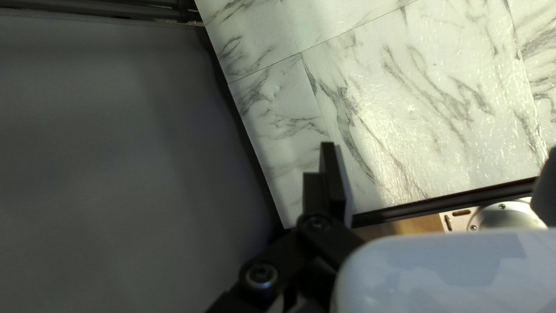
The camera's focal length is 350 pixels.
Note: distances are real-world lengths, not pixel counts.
Input: What's the as-the-crow-flies distance from the spot at (476, 175) to the spot at (31, 164)? Use a full sentence.
Output: The spot at (31, 164) lies at a distance from the spot at (476, 175) of about 60.0 centimetres.
Input: What's the as-the-crow-flies distance from the spot at (199, 105) to the spot at (227, 211)? Use a full sentence.
Output: The spot at (227, 211) lies at a distance from the spot at (199, 105) of about 19.4 centimetres.
Input: What's the as-the-crow-flies distance from the spot at (1, 92) to the spot at (207, 121)? Use a full sentence.
Output: The spot at (207, 121) lies at a distance from the spot at (1, 92) of about 30.4 centimetres.
Input: What depth does the camera see the spot at (31, 164) at? Use a full sentence.
Output: From the viewpoint of this photo, the spot at (31, 164) is 37.9 centimetres away.
